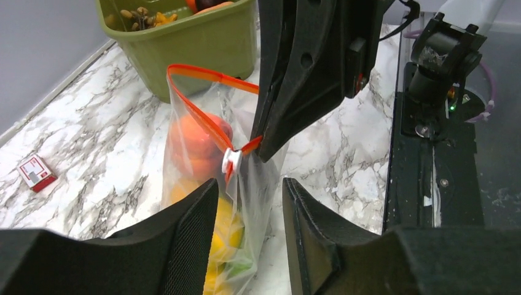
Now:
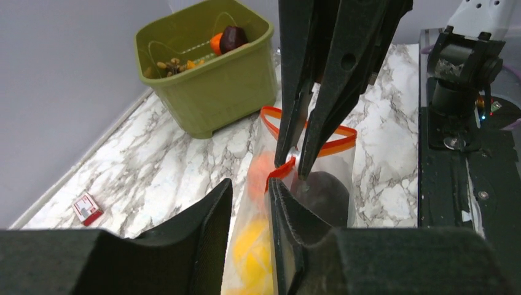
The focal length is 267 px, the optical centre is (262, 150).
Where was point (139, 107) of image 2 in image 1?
[98, 60]
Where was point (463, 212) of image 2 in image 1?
[425, 197]
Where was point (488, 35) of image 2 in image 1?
[475, 28]
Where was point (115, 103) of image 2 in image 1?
[68, 52]
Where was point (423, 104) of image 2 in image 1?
[399, 89]
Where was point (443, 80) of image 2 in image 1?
[425, 68]
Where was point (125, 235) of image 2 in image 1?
[83, 204]
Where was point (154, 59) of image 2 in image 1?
[117, 6]
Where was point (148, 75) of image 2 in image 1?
[110, 23]
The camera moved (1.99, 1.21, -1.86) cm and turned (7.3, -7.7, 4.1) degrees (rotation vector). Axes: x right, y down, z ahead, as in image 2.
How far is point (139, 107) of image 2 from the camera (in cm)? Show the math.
In image 1: (98, 60)
Lens distortion: small
Corrected for the turn = (98, 60) rotated by (-7.3, 7.7, -4.1) degrees = (144, 111)
Disparity in x = 144 - 139 = 5 px, too small to triangulate
Depth ≈ 75.6 cm
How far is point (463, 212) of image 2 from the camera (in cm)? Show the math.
In image 1: (425, 197)
Lens distortion: small
Corrected for the turn = (425, 197) rotated by (-7.3, 7.7, -4.1) degrees = (490, 225)
Disparity in x = 490 - 463 = 27 px
Pixels from centre = 490 - 262 = 228 px
Depth = (focal length * move right - pixels from centre * move ahead) / disparity = (267 * 1.99 - 228 * (-1.86)) / 27 = (531.33 - (-424.08)) / 27 = 955.41 / 27 = 35.4 cm
